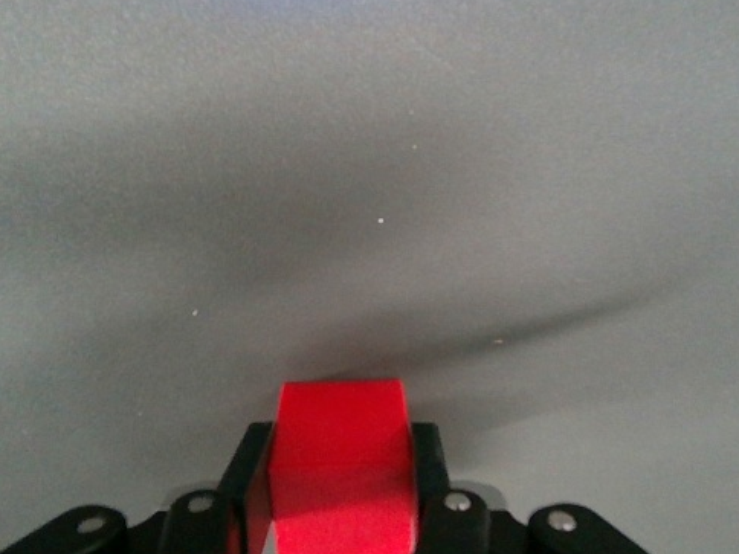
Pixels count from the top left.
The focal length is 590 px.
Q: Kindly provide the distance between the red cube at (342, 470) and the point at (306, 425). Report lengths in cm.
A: 1.8 centimeters
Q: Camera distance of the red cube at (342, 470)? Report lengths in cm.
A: 14.0 centimeters
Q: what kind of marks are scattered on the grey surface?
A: a few tiny pale specks
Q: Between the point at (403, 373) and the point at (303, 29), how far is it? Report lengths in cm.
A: 9.6 centimeters
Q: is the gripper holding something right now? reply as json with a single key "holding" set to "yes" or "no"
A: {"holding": "yes"}
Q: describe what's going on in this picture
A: a bright red block sits between the black jaws of a gripper at the bottom of the view. behind it is a plain grey surface with soft dark shadows and a few tiny specks. nothing else is around.
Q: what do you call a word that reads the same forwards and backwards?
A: it's called a palindrome, like "level".
